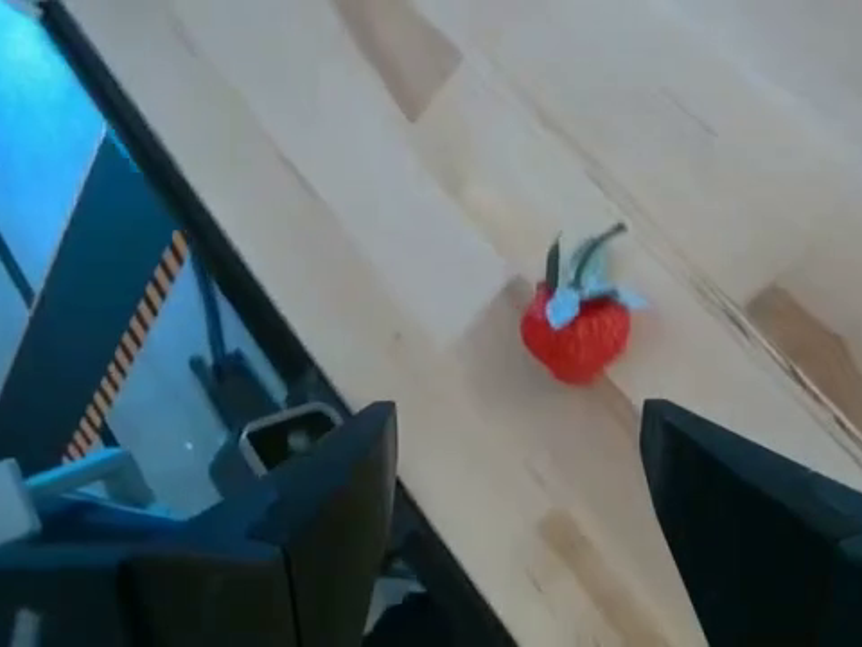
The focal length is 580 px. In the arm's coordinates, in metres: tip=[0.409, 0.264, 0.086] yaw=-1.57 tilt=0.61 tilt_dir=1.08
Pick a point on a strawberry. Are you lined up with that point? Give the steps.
Strawberry: at (577, 331)
Going straight down, the gripper lands at: (655, 359)
Error right in the picture ≈ -0.016 m
Error up in the picture ≈ 0.011 m
Picture right, in the arm's axes = (cos(yaw), sin(yaw)) = (cos(-1.57), sin(-1.57)) = (0.001, -1.000)
Picture up, in the arm's axes = (-sin(yaw), cos(yaw)) = (1.000, 0.001)
Move = error right × picture right + error up × picture up = -0.016 × (0.001, -1.000) + 0.011 × (1.000, 0.001) = (0.011, 0.016) m
Goal = tip + move = (0.409, 0.264) + (0.011, 0.016) = (0.420, 0.280) m
Length of the move = √(0.011² + 0.016²) = 0.019 m
Lined up (within 0.02 m)? 0.019 < 0.02, so yes
